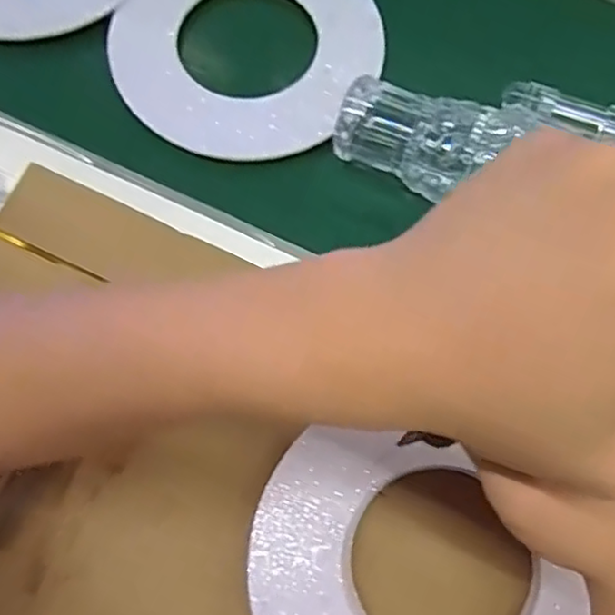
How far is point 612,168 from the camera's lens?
0.165 meters

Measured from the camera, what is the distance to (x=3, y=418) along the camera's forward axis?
0.843ft

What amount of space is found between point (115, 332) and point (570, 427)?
0.157 meters

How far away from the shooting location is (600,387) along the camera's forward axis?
16.6 centimetres

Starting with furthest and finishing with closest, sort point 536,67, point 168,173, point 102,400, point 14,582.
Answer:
point 536,67, point 168,173, point 14,582, point 102,400

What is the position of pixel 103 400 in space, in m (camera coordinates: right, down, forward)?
(-0.078, 0.037, 0.249)

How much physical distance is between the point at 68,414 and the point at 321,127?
0.953 ft

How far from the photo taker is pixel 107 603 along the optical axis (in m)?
0.357

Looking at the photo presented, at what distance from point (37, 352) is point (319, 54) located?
327 mm

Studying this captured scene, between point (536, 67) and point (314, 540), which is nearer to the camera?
point (314, 540)

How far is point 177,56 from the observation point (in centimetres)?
49.1

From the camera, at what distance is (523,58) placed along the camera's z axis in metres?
0.834

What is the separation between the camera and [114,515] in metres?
0.370

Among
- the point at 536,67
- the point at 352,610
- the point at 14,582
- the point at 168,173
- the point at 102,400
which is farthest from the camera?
the point at 536,67

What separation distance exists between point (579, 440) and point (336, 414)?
7.2 centimetres

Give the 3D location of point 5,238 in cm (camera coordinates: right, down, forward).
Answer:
(-19.7, -4.2, 44.4)

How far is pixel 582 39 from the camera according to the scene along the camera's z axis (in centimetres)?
81.1

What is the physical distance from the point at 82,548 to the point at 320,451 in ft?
0.499

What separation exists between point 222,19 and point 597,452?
0.434m

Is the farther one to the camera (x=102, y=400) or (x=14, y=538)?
(x=14, y=538)

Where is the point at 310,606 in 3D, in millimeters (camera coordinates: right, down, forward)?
(1, 152, 310)

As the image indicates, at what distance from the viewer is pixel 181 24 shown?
50.1cm
